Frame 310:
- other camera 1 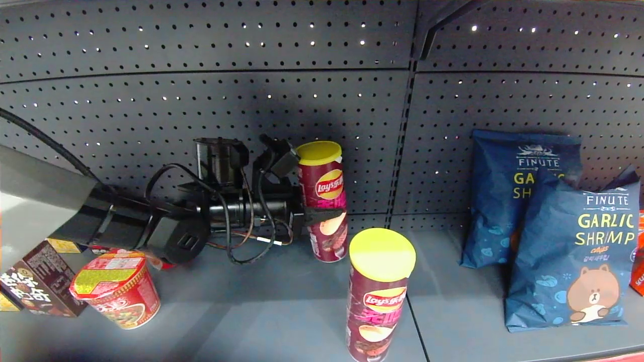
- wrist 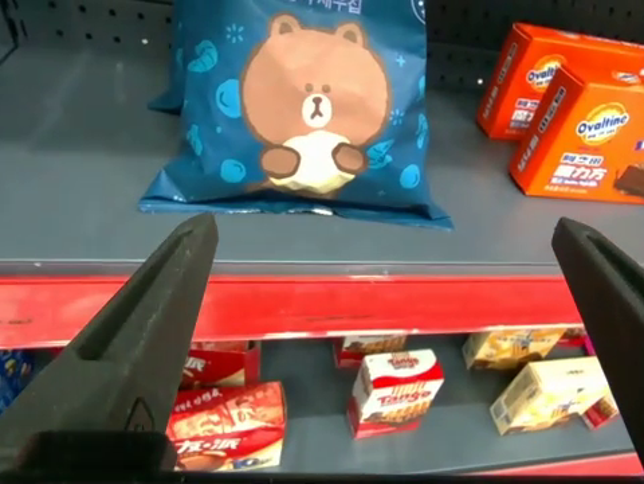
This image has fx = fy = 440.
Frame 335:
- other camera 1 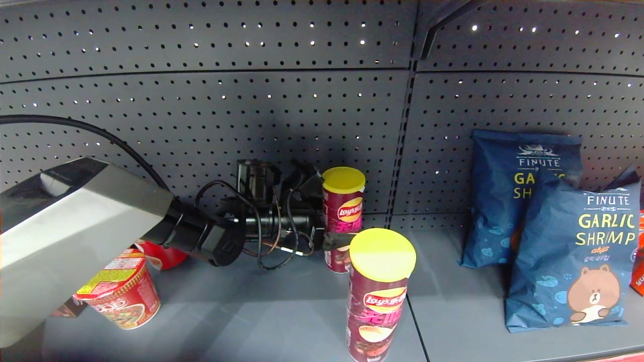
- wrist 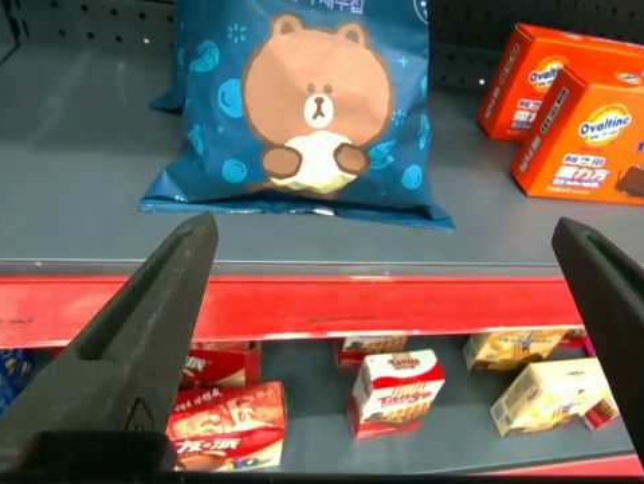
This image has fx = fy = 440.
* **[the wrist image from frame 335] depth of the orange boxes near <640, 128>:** 32.6 cm.
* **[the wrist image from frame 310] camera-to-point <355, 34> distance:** 25.5 cm.
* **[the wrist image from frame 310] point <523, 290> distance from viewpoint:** 30.3 cm.
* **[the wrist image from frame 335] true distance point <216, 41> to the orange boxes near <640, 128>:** 32.1 cm.
